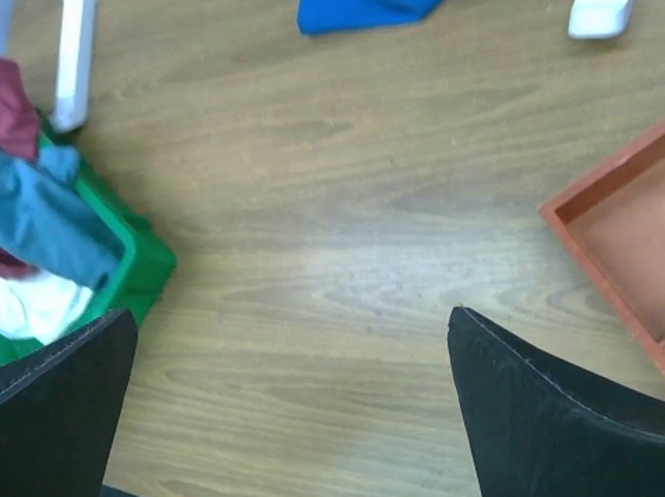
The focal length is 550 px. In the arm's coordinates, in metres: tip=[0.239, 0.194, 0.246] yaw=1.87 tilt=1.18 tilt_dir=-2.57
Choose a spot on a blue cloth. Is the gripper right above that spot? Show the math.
Blue cloth: at (9, 202)
Where the gripper would land: (505, 350)
Gap right in the picture ≈ -0.395 m
Gap up in the picture ≈ 0.142 m
Picture right, in the arm's axes = (cos(yaw), sin(yaw)) = (cos(1.87), sin(1.87)) = (-0.295, 0.956)
Picture up, in the arm's axes = (-sin(yaw), cos(yaw)) = (-0.956, -0.295)
Move = gap right × picture right + gap up × picture up = -0.395 × (-0.295, 0.956) + 0.142 × (-0.956, -0.295) = (-0.019, -0.420) m
New position = tip + move = (0.239, 0.194) + (-0.019, -0.420) = (0.220, -0.226) m
Length of the move = √((-0.019)² + (-0.420)²) = 0.420 m
Lined up (within 0.02 m)? 0.420 ≥ 0.02, so no
